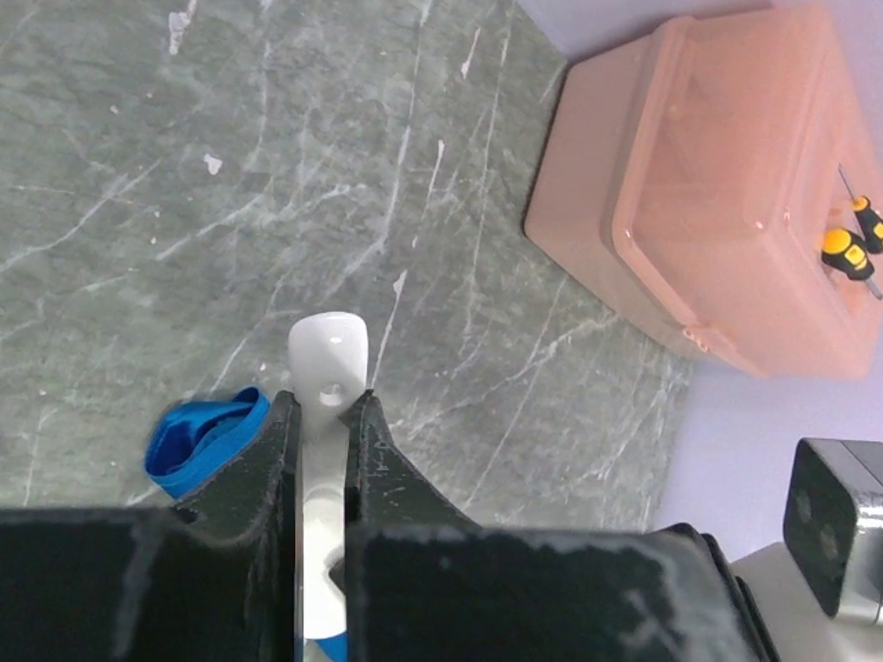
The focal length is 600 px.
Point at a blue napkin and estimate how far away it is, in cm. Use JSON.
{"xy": [204, 430], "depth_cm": 37.1}
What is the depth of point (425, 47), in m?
0.47
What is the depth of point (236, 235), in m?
0.39
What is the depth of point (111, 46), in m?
0.33
